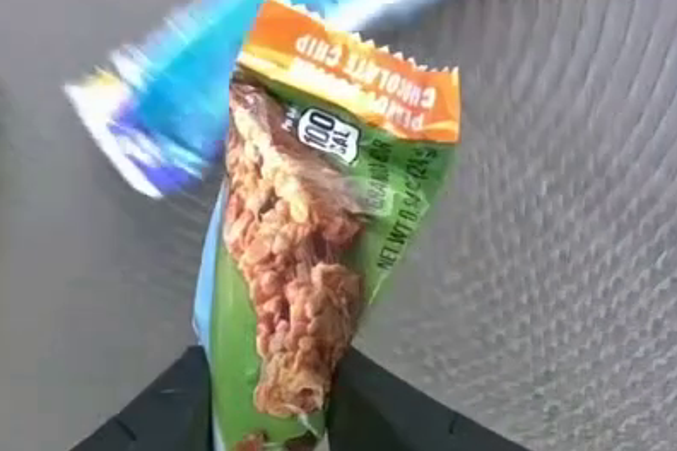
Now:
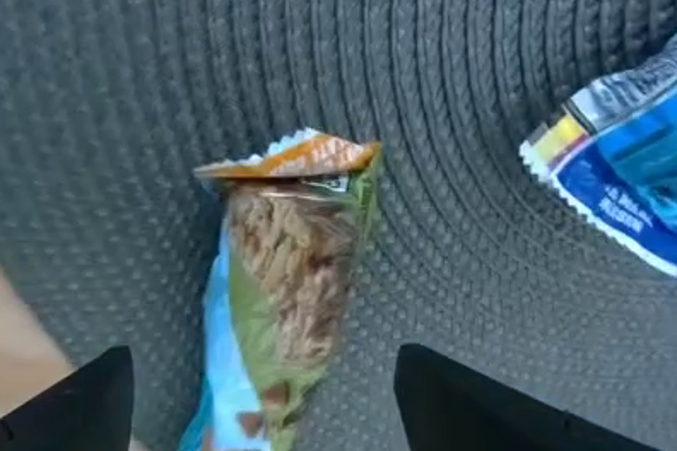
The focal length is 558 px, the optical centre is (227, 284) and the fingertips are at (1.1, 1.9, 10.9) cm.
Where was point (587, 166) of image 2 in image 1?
[119, 117]
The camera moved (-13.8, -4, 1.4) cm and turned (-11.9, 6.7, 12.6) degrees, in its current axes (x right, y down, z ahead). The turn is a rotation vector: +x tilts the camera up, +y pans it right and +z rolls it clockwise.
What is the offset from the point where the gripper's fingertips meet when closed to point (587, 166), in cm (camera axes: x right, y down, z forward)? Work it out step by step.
In image 1: (119, 117)
Lens distortion: small
With the camera's turn undone = (119, 117) rotated by (11.9, -6.7, -12.6) degrees = (-15, 12)
Disparity in x = -15 - 587 = -602 px
Pixels from centre = -15 - 227 = -242 px
Depth = (focal length × move right - pixels from centre × move ahead) / disparity = (558 × (-13.8) - (-242) × 1.4) / (-602) = (-7700.4 - (-338.8)) / (-602) = -7361.6 / (-602) = 12.2 cm
Right of the camera = (x - centre x) × depth / focal length = (587 - 227) × 12.2 / 558 = 7.9 cm
Down from the camera = (y - centre y) × depth / focal length = (166 - 284) × 12.2 / 558 = -2.6 cm
Offset = (right, down, depth) - fingertips = (7.9, -2.6, 12.2) - (1.1, 1.9, 10.9) = (6.8, -4.5, 1.3) cm
Is that point where the fingertips would close? no
